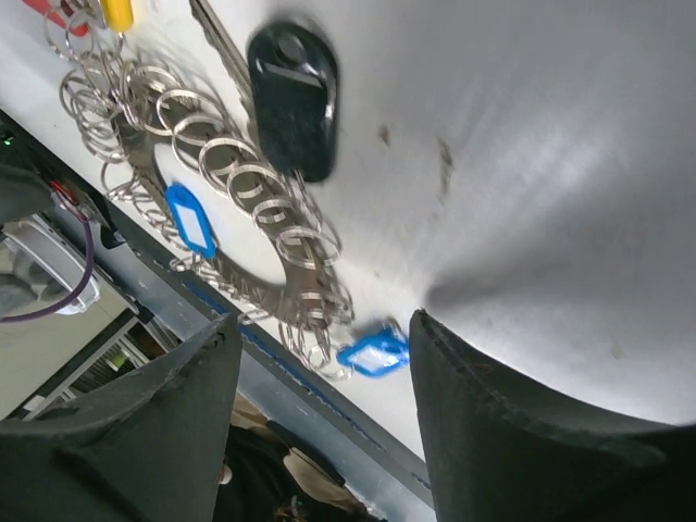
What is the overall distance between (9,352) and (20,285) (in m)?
2.68

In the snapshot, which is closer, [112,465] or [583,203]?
[112,465]

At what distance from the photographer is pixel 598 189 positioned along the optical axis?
0.08 meters

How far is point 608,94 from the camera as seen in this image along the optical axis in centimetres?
6.8

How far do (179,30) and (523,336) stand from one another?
12.4 cm

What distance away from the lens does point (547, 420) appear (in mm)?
67

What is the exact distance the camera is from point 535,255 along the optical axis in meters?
0.10

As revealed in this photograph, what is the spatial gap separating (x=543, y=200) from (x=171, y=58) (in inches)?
4.51

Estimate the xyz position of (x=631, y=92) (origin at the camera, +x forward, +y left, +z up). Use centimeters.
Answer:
(6.6, -3.9, 2.3)

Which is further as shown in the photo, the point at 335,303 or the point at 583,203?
the point at 335,303

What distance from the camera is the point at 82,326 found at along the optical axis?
2.49 m

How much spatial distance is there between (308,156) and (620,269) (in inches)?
3.01

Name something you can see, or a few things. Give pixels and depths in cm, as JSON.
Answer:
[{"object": "blurred black oval fob", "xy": [294, 98], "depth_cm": 11.0}]

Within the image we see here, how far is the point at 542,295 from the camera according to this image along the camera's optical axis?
109mm

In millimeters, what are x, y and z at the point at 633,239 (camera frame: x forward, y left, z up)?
(83, -49, 4)

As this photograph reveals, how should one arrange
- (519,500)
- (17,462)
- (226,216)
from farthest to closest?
(226,216)
(519,500)
(17,462)

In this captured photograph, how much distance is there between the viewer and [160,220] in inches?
10.84

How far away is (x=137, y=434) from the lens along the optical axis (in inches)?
2.62
